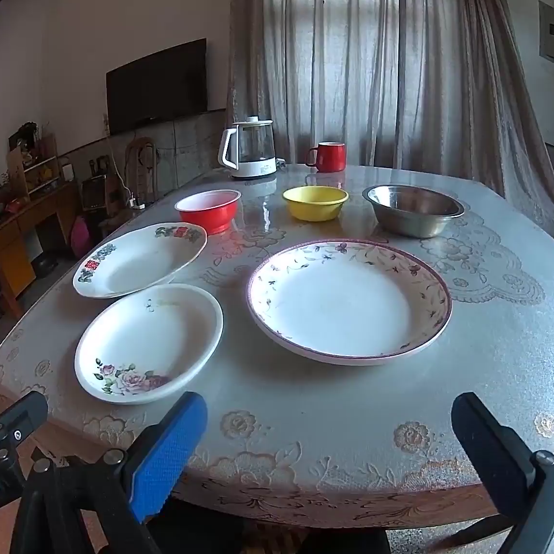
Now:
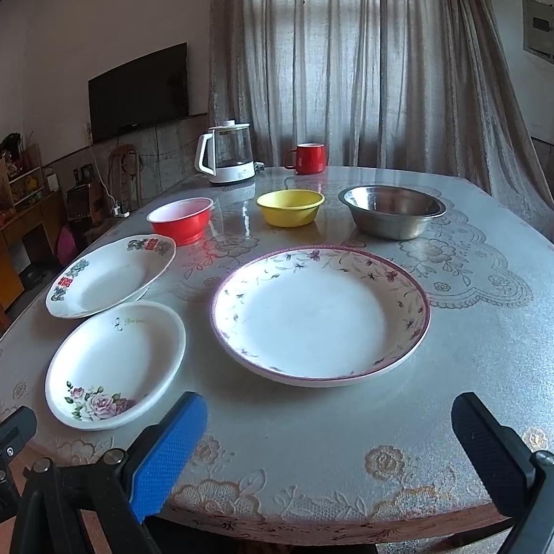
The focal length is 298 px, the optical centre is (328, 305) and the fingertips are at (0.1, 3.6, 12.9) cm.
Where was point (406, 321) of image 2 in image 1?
[429, 311]
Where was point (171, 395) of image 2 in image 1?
[206, 373]
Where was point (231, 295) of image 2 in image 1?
[264, 281]
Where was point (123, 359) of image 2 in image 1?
[156, 338]
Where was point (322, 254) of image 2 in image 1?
[349, 247]
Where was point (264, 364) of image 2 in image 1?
[299, 343]
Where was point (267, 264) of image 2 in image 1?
[297, 254]
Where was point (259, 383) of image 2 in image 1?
[294, 362]
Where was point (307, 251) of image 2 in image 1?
[335, 243]
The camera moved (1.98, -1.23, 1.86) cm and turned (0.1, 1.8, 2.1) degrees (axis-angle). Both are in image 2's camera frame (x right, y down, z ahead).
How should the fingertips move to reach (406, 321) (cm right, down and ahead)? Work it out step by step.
Same point in image 1: (429, 311)
Lens distortion: too large to triangulate
Depth ~ 28.1 cm
Right of the camera = (x - centre x) * depth / focal length = (406 - 328) * 28.1 / 298 = 7.4 cm
Down from the camera = (y - centre y) * depth / focal length = (321 - 305) * 28.1 / 298 = 1.5 cm
From the fingertips = (right, down, depth) - fingertips = (7.4, 1.5, 28.1) - (0.1, 3.6, 12.9) = (7.3, -2.1, 15.2) cm
Would closing now pinch that exact spot? no
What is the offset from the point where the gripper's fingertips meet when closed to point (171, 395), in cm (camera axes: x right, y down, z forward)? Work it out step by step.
Same point in image 1: (206, 373)
Lens distortion: too large to triangulate
Depth ~ 21.4 cm
Right of the camera ~ -13.0 cm
Down from the camera ~ 7.4 cm
From the fingertips = (right, down, depth) - fingertips = (-13.0, 7.4, 21.4) - (0.1, 3.6, 12.9) = (-13.1, 3.8, 8.5) cm
Would closing now pinch that exact spot? no
